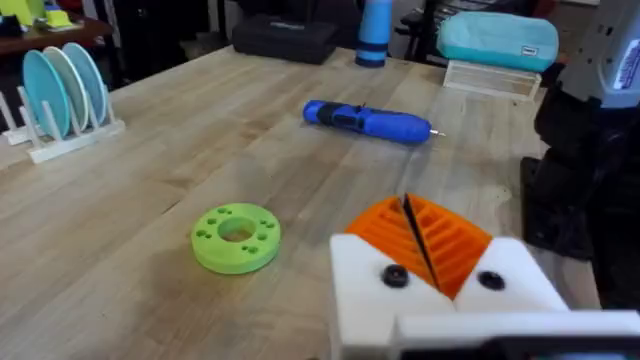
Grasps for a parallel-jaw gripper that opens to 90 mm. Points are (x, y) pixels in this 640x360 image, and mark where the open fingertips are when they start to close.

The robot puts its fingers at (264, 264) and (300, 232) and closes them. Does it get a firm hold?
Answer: No

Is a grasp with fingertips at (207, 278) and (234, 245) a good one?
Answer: Yes

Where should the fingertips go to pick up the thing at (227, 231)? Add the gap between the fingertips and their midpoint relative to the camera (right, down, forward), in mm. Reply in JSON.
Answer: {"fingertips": [[229, 283], [283, 226]], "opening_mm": 90, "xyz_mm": [-59, 69, 367]}

